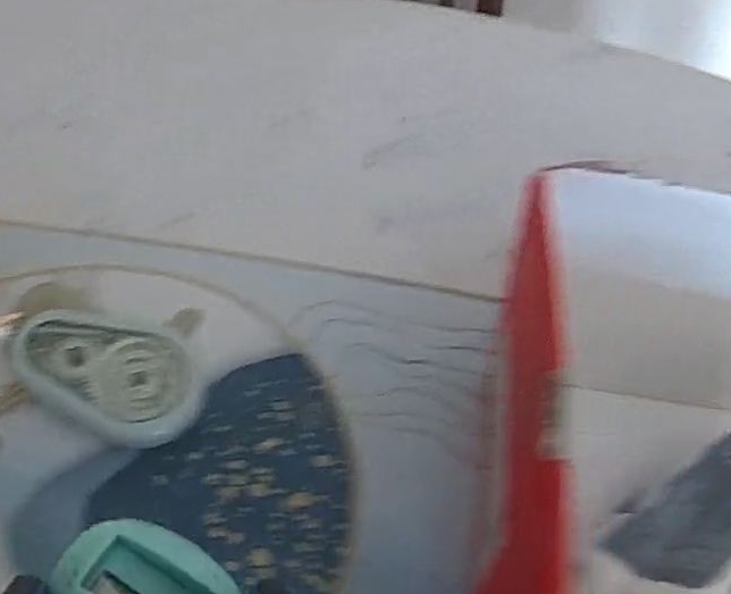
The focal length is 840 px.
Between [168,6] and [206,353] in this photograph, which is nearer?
[206,353]

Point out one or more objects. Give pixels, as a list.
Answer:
- red box (524, 445)

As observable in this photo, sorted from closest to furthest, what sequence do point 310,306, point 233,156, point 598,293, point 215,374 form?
point 598,293 → point 215,374 → point 310,306 → point 233,156

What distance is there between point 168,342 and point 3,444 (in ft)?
0.273

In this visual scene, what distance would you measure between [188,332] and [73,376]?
0.214ft

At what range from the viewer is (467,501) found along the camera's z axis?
32.9cm

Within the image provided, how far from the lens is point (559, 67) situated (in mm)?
569

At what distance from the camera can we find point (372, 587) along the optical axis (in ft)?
0.979

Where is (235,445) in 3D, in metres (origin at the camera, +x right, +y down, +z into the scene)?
(-0.053, 0.061, 0.338)

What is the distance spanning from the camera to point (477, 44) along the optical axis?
58.0cm

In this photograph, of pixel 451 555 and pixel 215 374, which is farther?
pixel 215 374

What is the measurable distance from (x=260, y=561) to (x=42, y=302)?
16.2 centimetres

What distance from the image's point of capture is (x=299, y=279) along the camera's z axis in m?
0.407

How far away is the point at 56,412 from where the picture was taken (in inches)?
13.47

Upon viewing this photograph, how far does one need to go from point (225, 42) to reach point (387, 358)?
11.68 inches

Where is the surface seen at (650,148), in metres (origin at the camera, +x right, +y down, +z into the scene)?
(0.183, -0.095, 0.510)

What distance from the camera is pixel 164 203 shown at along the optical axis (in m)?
0.442

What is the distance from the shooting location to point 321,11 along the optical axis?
60.2 cm
